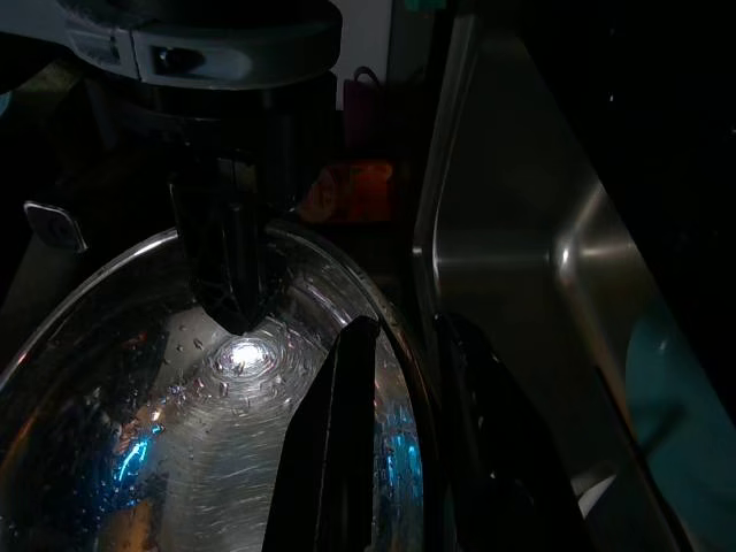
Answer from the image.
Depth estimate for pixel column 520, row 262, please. About 56.3 cm from the camera.
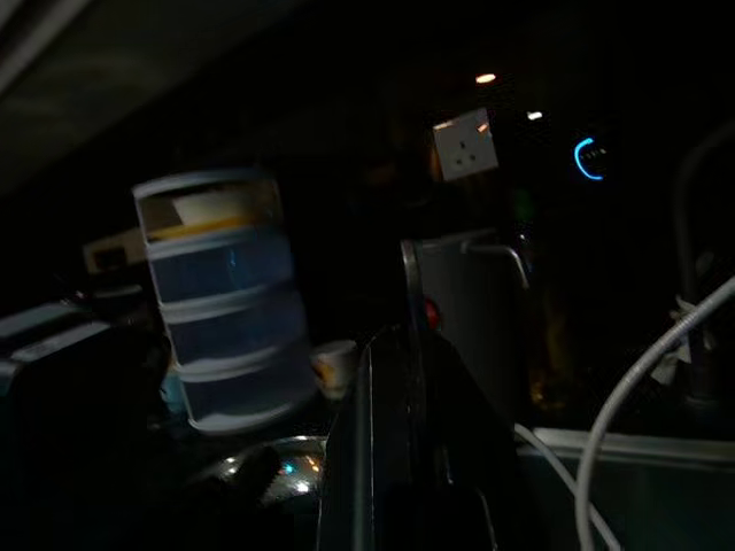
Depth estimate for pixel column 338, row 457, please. About 6.7 cm from the camera.
